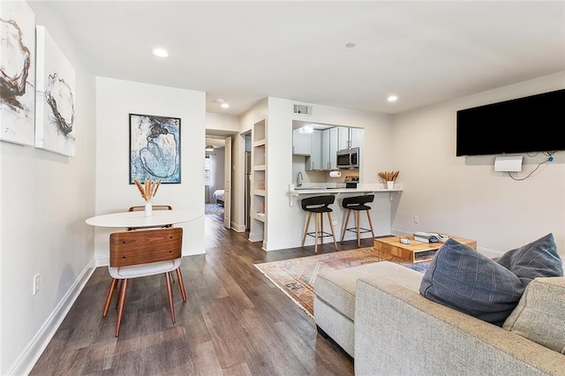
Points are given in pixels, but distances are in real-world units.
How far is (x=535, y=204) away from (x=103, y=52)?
530 cm

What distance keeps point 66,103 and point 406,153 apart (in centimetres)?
504

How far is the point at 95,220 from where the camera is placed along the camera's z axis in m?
2.32

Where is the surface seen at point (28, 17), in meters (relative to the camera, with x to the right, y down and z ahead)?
(-1.51, -1.02, 1.56)

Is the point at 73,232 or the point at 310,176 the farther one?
the point at 310,176

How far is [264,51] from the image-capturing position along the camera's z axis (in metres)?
2.62

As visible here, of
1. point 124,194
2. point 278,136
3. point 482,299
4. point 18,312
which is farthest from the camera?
point 278,136

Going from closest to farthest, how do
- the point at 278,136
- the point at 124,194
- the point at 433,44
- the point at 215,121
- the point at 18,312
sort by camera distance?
the point at 18,312 → the point at 433,44 → the point at 124,194 → the point at 278,136 → the point at 215,121

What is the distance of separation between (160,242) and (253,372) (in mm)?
1120

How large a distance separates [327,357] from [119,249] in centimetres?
160

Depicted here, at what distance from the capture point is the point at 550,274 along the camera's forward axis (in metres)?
1.05

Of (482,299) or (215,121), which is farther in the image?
(215,121)

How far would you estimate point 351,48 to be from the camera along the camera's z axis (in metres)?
2.56

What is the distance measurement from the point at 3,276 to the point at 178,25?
2058 millimetres

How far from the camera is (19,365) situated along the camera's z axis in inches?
57.2

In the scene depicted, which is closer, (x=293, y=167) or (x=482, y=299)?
(x=482, y=299)

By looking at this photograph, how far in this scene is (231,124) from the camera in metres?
5.27

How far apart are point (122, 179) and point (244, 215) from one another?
2.49 metres

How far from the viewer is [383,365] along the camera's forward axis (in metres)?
1.19

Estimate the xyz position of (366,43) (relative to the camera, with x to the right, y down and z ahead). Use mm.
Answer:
(791, -1353, 2465)

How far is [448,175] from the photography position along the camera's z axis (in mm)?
4305

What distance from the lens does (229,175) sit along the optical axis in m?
5.85

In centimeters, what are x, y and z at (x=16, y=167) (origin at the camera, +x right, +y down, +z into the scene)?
(-149, -12, 147)
